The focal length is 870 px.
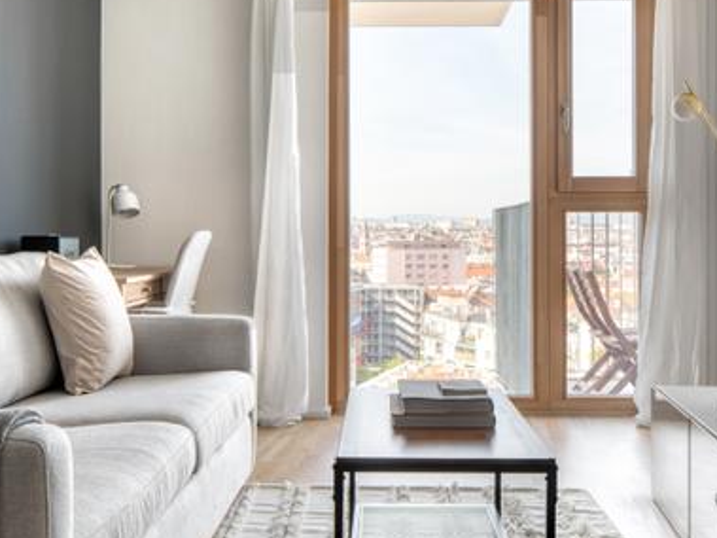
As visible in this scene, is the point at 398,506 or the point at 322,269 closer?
the point at 398,506

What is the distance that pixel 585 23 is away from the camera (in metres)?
4.57

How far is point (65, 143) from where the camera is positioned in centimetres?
411

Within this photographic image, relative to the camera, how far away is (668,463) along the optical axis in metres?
2.90

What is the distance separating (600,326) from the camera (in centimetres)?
464

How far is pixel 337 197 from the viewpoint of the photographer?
4608mm

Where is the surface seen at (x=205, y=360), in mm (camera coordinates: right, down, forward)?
(-563, 335, 3212)

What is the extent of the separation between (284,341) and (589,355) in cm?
162

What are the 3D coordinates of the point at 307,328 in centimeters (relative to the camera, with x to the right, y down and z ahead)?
(-26, 30, 448)

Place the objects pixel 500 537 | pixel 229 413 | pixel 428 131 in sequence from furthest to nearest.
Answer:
pixel 428 131, pixel 229 413, pixel 500 537

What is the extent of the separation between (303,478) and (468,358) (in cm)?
156

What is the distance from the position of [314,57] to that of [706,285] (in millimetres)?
2326

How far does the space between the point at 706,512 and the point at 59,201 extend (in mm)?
3025

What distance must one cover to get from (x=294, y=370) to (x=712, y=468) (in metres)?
2.39

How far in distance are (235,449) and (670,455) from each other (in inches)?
57.0

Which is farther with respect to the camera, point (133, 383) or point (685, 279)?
point (685, 279)

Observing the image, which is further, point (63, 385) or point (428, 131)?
point (428, 131)

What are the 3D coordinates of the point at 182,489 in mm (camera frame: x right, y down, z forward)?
(-457, 570, 2289)

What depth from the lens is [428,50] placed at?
15.3ft

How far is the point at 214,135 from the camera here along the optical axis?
4598mm

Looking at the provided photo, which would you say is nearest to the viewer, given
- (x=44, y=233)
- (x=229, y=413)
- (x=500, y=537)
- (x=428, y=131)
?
(x=500, y=537)

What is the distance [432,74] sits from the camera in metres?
4.67

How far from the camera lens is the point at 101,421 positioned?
243cm
